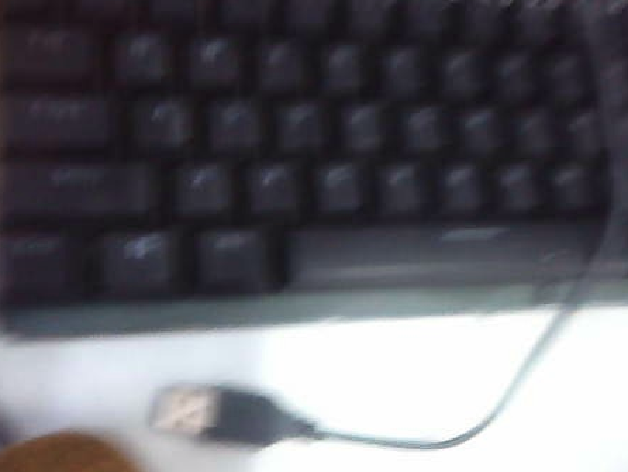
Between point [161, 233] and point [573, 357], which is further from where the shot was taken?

point [573, 357]

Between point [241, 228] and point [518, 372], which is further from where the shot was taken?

point [518, 372]

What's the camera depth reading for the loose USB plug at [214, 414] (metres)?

0.185

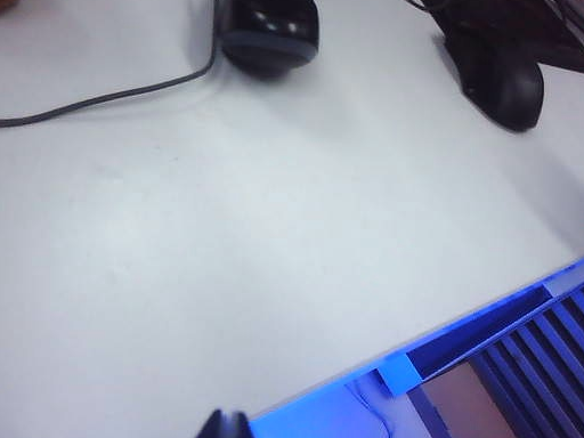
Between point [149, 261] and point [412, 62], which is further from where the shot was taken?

point [412, 62]

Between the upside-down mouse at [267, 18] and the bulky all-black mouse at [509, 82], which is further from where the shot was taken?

bulky all-black mouse

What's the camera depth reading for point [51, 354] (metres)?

0.171

